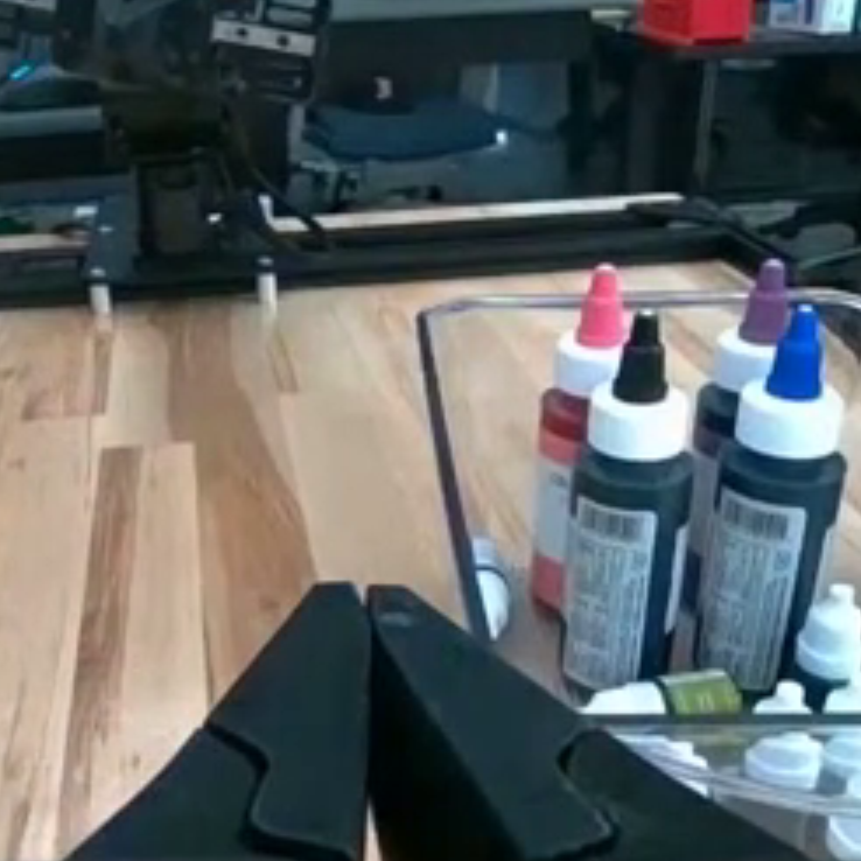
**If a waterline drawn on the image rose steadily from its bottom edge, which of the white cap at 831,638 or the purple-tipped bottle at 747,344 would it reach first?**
the white cap

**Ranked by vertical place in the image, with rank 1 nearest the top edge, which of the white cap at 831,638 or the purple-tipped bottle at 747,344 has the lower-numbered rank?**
the purple-tipped bottle

